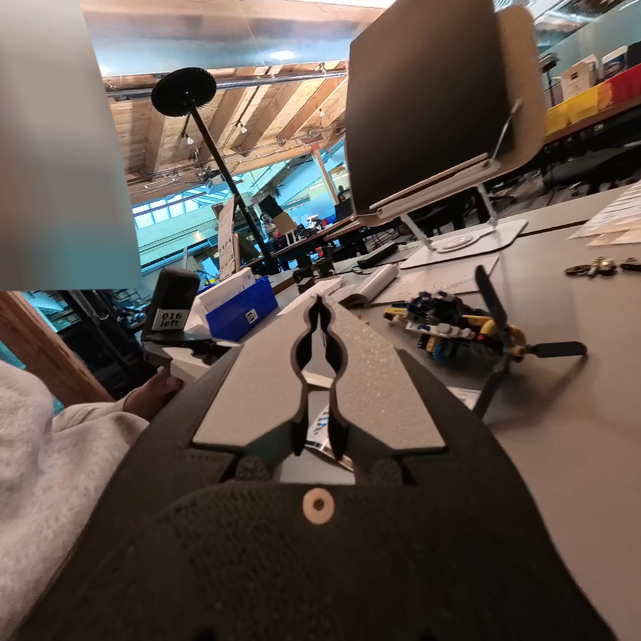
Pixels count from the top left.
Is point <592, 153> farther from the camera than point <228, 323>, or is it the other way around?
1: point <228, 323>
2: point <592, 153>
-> 2: point <592, 153>
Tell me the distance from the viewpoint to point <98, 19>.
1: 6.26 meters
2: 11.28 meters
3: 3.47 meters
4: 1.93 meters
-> 4: 1.93 meters
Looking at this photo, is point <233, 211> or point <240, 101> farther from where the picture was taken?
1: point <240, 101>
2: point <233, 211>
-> 1: point <240, 101>
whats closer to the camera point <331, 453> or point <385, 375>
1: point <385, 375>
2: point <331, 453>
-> 1: point <385, 375>
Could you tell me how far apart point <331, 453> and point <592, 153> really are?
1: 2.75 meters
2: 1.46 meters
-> 1: 2.75 meters
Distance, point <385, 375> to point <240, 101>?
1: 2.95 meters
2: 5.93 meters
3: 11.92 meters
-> 2: 5.93 meters
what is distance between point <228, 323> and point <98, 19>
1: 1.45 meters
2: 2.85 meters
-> 2: 2.85 meters
